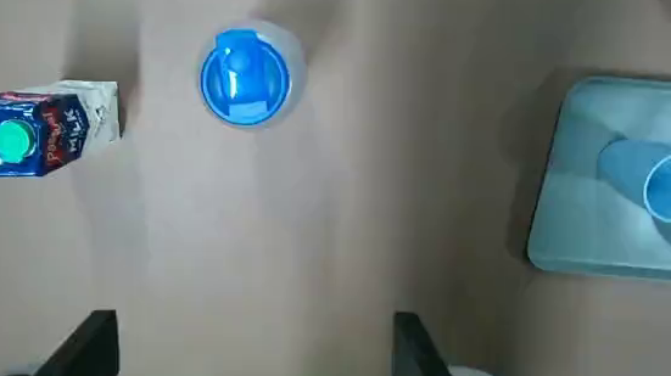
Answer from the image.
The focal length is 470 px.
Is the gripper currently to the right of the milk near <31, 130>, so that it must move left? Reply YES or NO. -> YES.
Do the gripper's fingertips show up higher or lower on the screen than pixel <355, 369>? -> Higher.
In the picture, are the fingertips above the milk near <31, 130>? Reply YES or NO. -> NO.
